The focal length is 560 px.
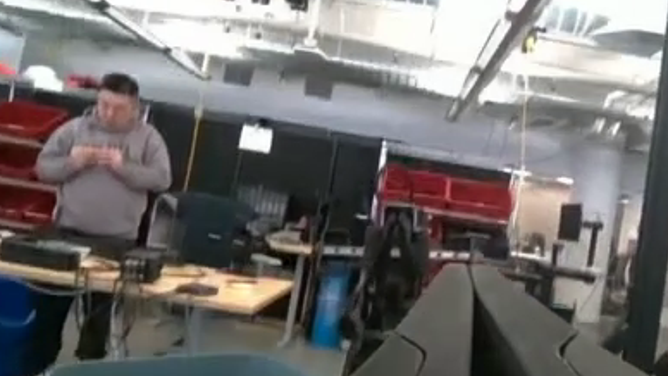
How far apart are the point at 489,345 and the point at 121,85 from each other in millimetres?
3017

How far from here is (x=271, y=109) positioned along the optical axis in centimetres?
479.2

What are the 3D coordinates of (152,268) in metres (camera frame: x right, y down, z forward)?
(-0.626, 0.283, 2.073)

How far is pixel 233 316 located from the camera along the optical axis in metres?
1.904

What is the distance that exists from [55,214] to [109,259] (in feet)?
2.245

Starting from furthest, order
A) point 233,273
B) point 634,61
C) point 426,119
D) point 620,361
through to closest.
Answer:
1. point 426,119
2. point 634,61
3. point 233,273
4. point 620,361

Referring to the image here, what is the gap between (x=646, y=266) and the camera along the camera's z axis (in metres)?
0.708

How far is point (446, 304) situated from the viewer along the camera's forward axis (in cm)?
8.4

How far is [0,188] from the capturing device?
13.489 feet

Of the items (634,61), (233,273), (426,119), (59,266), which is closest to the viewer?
(59,266)

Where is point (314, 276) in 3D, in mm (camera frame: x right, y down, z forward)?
(-130, 663, 4229)

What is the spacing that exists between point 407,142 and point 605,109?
1.685 metres

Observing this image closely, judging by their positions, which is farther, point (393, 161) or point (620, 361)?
point (393, 161)

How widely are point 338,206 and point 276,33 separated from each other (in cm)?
145.1

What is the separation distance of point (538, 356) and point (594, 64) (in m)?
4.454

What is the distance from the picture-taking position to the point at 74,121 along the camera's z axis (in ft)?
9.204

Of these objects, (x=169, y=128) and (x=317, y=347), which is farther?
(x=169, y=128)

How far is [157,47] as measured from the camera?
4.923 metres

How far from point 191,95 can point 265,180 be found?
109.0cm

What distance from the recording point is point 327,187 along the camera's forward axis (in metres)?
4.390

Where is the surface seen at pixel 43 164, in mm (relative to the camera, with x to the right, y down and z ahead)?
(-1297, -104, 2750)

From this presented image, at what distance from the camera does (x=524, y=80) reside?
170.14 inches

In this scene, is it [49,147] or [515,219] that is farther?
[515,219]
